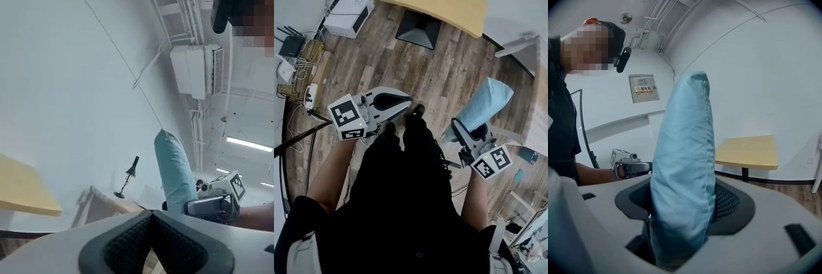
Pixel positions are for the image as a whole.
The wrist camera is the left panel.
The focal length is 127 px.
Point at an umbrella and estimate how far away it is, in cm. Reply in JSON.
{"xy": [174, 165], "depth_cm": 24.6}
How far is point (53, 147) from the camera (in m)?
0.926
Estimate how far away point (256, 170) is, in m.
5.272
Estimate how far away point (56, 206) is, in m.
0.505
